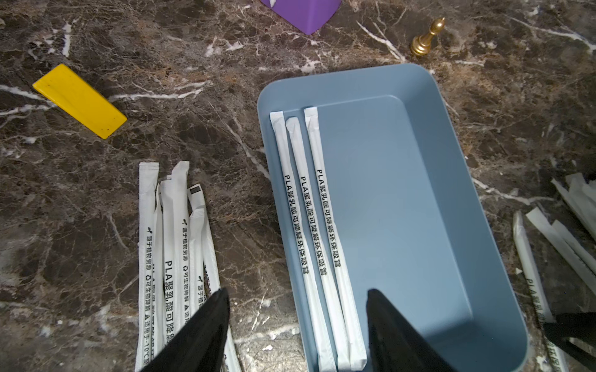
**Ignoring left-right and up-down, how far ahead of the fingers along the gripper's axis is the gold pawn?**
~9.4 inches

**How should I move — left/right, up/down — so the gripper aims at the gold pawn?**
6.5 inches right and 4.7 inches up

